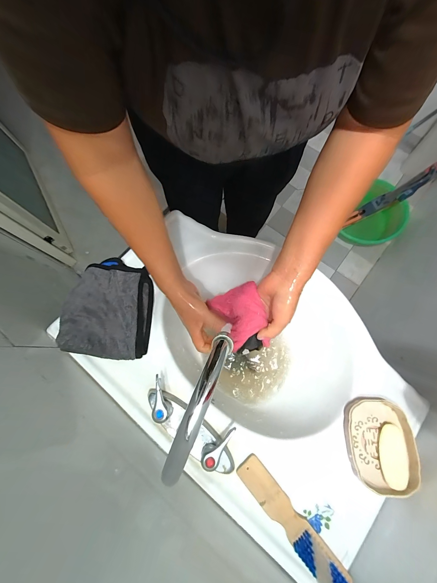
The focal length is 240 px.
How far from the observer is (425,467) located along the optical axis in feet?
1.232

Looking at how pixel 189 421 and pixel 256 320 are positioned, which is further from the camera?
pixel 256 320

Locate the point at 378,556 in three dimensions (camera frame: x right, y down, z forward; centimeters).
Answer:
(23.0, 38.2, 34.8)

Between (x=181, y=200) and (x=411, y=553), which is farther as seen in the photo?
(x=181, y=200)

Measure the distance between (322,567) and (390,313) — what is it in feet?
2.817

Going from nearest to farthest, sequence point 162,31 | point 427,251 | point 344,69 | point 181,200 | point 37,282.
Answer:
1. point 162,31
2. point 344,69
3. point 181,200
4. point 427,251
5. point 37,282

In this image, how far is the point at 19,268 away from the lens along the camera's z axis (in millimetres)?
1029

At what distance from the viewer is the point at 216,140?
0.959 ft

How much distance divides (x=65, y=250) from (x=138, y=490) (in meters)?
1.205

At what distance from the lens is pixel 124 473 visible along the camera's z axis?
360mm

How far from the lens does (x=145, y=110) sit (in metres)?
0.256

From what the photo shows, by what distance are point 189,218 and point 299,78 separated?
0.326 metres

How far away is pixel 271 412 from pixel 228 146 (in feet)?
1.558

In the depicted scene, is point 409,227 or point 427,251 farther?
point 409,227

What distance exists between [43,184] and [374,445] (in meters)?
1.795

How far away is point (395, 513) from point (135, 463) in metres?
0.404

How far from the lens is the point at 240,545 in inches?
14.60

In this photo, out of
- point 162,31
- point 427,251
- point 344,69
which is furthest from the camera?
point 427,251

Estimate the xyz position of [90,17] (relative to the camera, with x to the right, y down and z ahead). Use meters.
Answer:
(-0.095, -0.204, 0.179)

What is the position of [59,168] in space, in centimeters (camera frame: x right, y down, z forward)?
(-107.2, -83.1, 163.3)

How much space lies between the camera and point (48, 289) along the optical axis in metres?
1.191

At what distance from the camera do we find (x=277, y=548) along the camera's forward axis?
0.367 meters

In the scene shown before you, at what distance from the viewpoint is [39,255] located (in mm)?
1135
